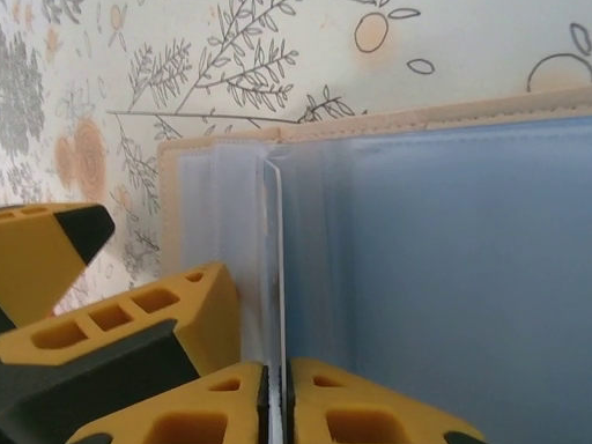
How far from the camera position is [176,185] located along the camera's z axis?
163 mm

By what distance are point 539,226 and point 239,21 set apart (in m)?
0.09

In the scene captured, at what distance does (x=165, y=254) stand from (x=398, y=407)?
0.13m

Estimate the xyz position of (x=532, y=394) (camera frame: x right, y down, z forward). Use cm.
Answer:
(4.2, 3.1, 8.2)

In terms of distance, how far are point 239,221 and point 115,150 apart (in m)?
0.10

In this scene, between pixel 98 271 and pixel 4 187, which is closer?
pixel 98 271

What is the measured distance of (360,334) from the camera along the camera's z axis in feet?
0.35

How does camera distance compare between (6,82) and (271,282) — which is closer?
(271,282)

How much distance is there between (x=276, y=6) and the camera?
115 mm

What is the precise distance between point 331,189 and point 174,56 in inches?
3.36

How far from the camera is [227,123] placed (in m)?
0.14

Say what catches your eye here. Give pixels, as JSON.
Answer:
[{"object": "thin pale card", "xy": [274, 275]}]

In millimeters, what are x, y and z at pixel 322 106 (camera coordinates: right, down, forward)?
(6, -28, 110)

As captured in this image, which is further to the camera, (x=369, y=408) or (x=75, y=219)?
(x=75, y=219)

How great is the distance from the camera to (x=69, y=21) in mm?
222

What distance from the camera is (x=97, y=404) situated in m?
0.09

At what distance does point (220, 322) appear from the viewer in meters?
0.12

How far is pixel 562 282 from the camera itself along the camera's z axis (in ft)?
0.25
